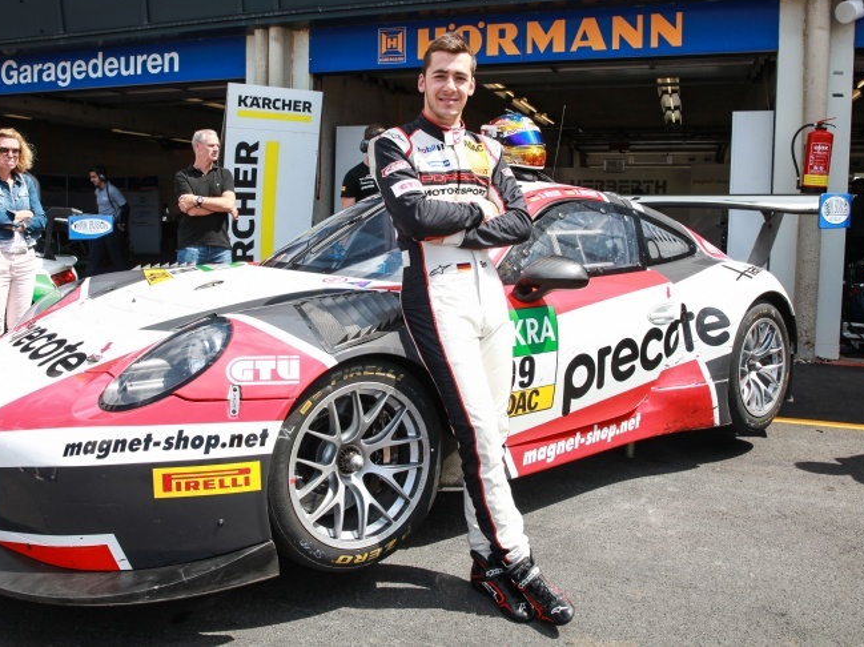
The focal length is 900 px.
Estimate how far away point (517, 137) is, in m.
4.383
